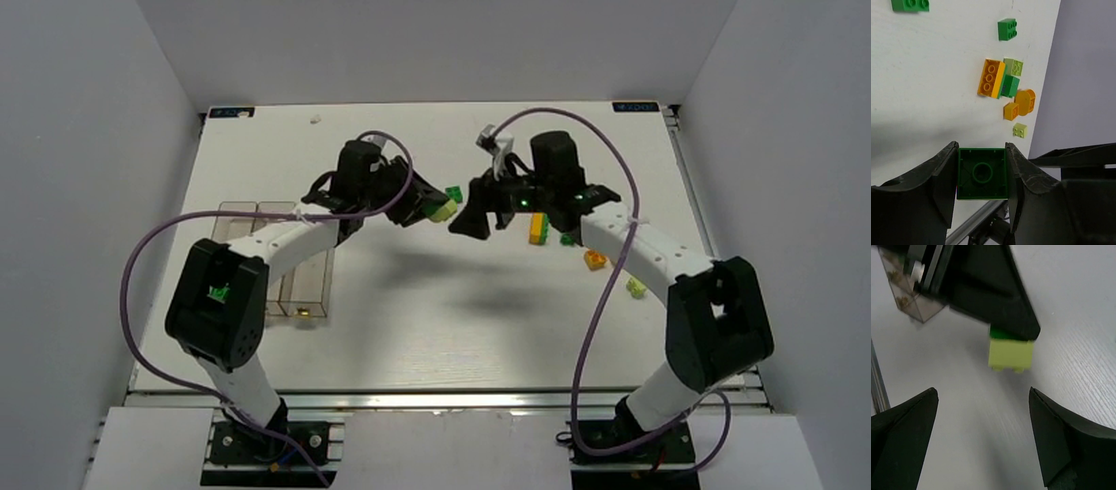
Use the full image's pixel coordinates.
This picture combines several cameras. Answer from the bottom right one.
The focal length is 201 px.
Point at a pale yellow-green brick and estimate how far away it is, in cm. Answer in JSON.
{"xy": [1011, 353], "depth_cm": 14.9}
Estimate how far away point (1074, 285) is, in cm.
31.1
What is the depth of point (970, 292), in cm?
13.8
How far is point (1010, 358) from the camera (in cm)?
14.9
